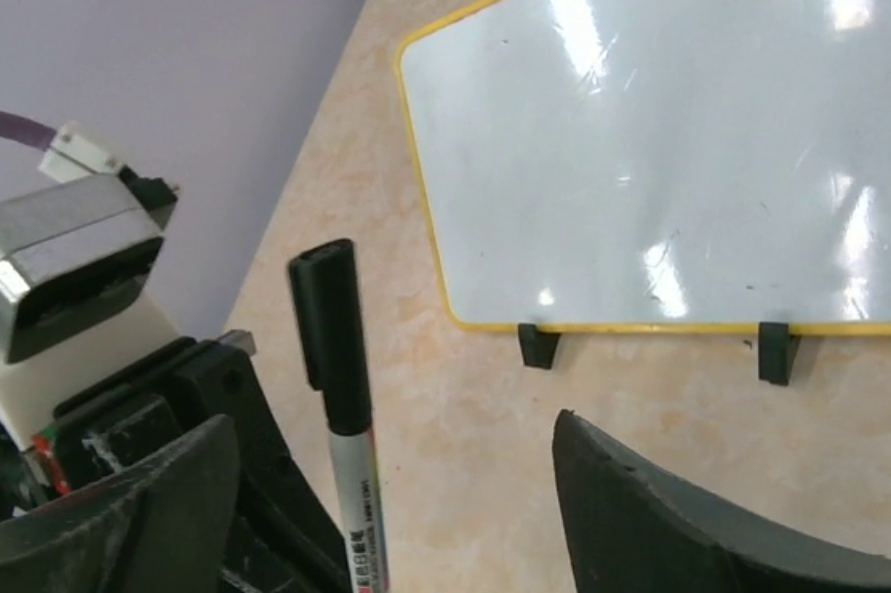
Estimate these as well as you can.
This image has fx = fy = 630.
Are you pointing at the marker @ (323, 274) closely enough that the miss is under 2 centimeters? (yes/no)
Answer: No.
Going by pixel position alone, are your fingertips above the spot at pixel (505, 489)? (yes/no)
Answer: Yes.
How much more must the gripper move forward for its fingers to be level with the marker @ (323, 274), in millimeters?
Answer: 7 millimeters.
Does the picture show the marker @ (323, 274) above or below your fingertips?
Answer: Above.
